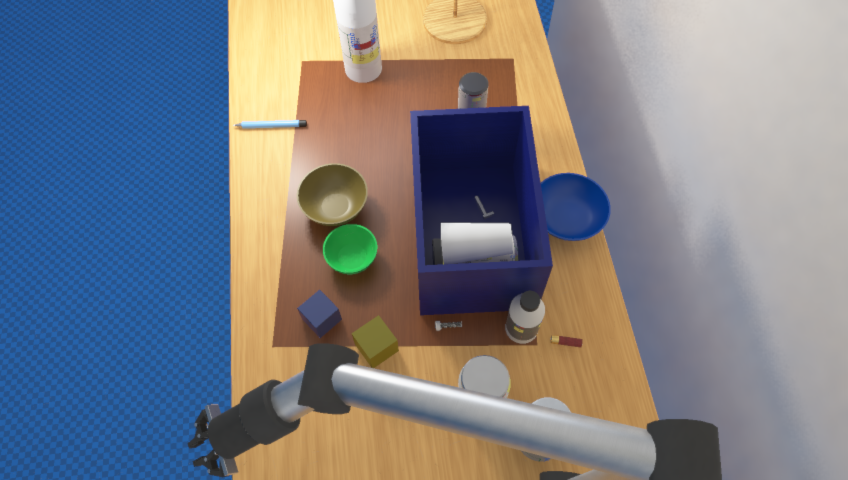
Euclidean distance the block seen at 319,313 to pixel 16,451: 1.3 metres
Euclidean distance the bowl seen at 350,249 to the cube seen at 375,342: 0.2 metres
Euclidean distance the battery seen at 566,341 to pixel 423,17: 0.8 metres
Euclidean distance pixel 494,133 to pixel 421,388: 0.6 metres
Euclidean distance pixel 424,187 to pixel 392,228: 0.1 metres
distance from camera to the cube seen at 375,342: 1.1 metres
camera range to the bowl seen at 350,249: 1.2 metres
